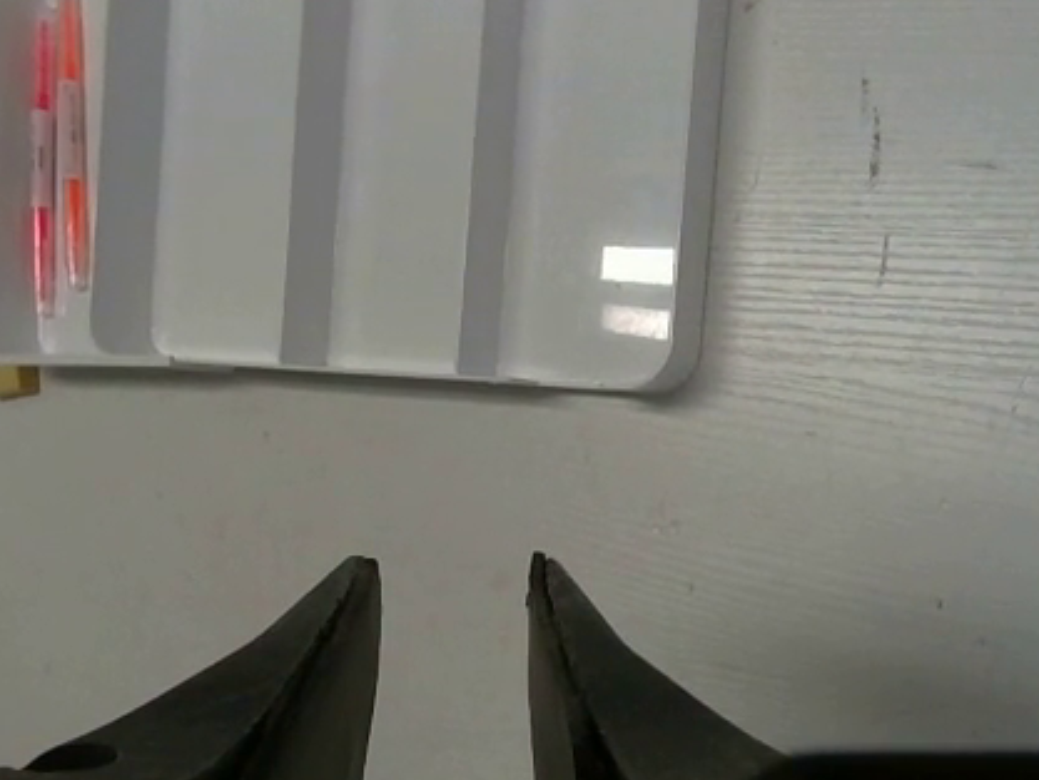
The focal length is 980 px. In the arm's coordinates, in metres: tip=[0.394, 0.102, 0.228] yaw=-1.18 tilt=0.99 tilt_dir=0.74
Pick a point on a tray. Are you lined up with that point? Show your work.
Tray: pixel (404, 11)
Going straight down, the gripper lands at: (756, 529)
Gap right in the image ≈ -0.138 m
Gap up in the image ≈ 0.205 m
Image right, in the arm's axes = (cos(yaw), sin(yaw)) = (cos(-1.18), sin(-1.18)) = (0.381, -0.925)
Image up, in the arm's axes = (-sin(yaw), cos(yaw)) = (0.925, 0.381)
Move = gap right · image right + gap up · image up = -0.138 · (0.381, -0.925) + 0.205 · (0.925, 0.381) = (0.137, 0.206) m
Goal = tip + move = (0.394, 0.102) + (0.137, 0.206) = (0.531, 0.308) m
Length of the move = √(0.137² + 0.206²) = 0.247 m
Lined up (within 0.02 m)? 0.247 ≥ 0.02, so no
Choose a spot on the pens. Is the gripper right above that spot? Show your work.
Pens: pixel (68, 133)
Going straight down, the gripper lands at: (756, 529)
Gap right in the image ≈ -0.334 m
Gap up in the image ≈ 0.186 m
Image right, in the arm's axes = (cos(yaw), sin(yaw)) = (cos(-1.18), sin(-1.18)) = (0.381, -0.925)
Image up, in the arm's axes = (-sin(yaw), cos(yaw)) = (0.925, 0.381)
Move = gap right · image right + gap up · image up = -0.334 · (0.381, -0.925) + 0.186 · (0.925, 0.381) = (0.045, 0.380) m
Goal = tip + move = (0.394, 0.102) + (0.045, 0.380) = (0.439, 0.482) m
Length of the move = √(0.045² + 0.380²) = 0.383 m
Lined up (within 0.02 m)? 0.383 ≥ 0.02, so no
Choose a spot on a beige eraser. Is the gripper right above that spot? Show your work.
Beige eraser: pixel (8, 382)
Going straight down, the gripper lands at: (756, 529)
Gap right in the image ≈ -0.373 m
Gap up in the image ≈ 0.064 m
Image right, in the arm's axes = (cos(yaw), sin(yaw)) = (cos(-1.18), sin(-1.18)) = (0.381, -0.925)
Image up, in the arm's axes = (-sin(yaw), cos(yaw)) = (0.925, 0.381)
Move = gap right · image right + gap up · image up = -0.373 · (0.381, -0.925) + 0.064 · (0.925, 0.381) = (-0.083, 0.369) m
Goal = tip + move = (0.394, 0.102) + (-0.083, 0.369) = (0.311, 0.471) m
Length of the move = √((-0.083)² + 0.369²) = 0.378 m
Lined up (within 0.02 m)? 0.378 ≥ 0.02, so no
